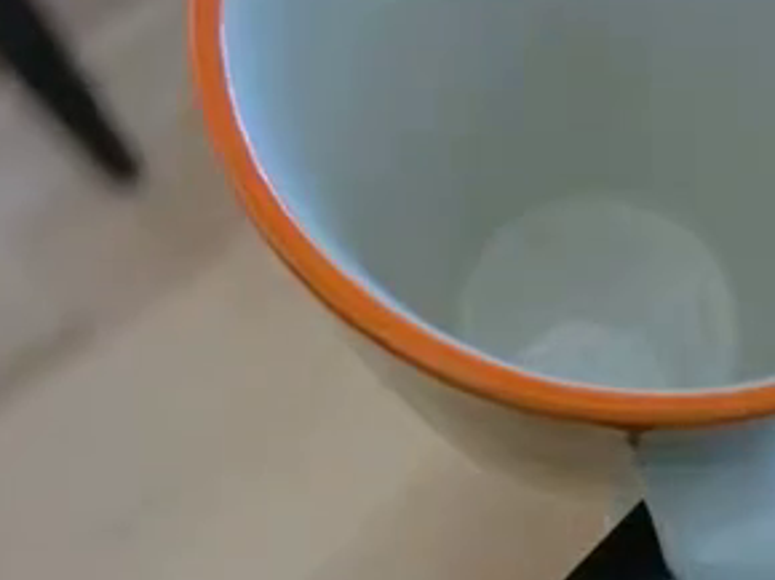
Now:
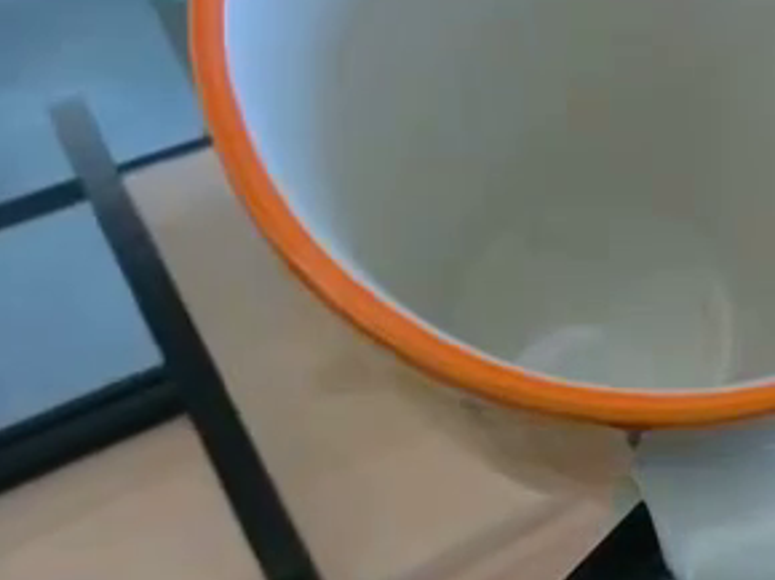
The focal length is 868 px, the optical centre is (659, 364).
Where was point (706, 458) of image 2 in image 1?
moved
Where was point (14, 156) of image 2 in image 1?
out of view
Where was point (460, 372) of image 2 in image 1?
moved
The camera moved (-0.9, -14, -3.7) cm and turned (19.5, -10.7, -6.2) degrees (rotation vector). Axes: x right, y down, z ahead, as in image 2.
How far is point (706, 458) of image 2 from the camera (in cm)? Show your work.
In image 1: it moved, so can't triangulate
Depth ≈ 8.6 cm
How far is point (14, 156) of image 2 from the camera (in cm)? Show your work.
In image 1: out of view, so can't triangulate
Depth ≈ 156.8 cm
